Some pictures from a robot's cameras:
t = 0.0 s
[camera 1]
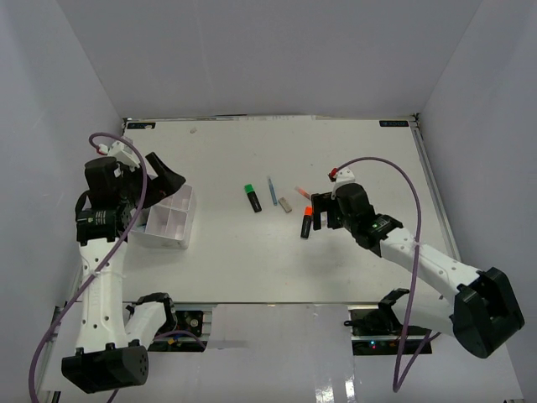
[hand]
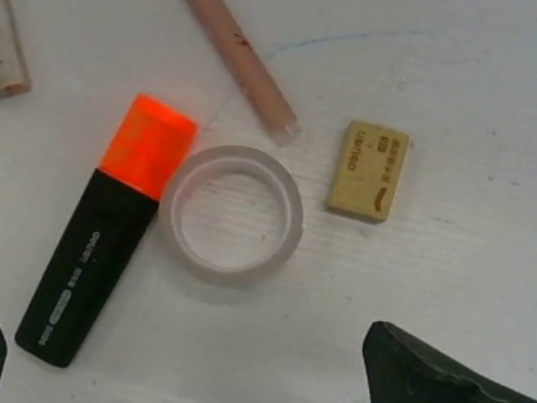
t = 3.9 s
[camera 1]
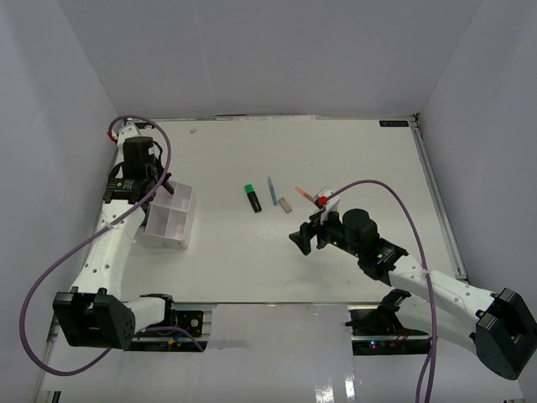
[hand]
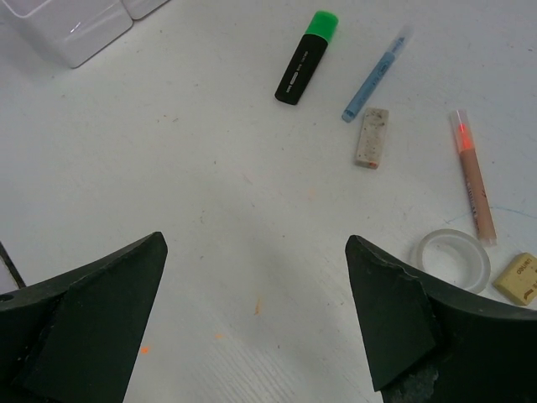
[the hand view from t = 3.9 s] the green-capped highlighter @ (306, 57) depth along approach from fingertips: 231 millimeters.
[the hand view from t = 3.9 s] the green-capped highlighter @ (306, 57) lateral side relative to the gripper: Right.
